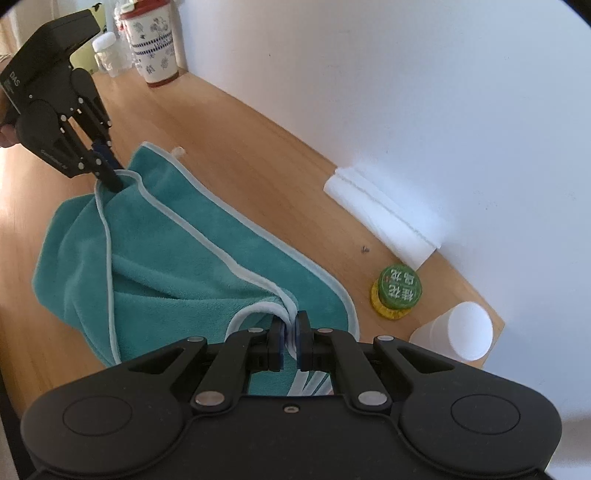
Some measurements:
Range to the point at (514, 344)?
221 millimeters
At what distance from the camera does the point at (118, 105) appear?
380 millimeters
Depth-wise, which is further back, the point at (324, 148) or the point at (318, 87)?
the point at (324, 148)
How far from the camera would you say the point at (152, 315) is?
181 millimeters
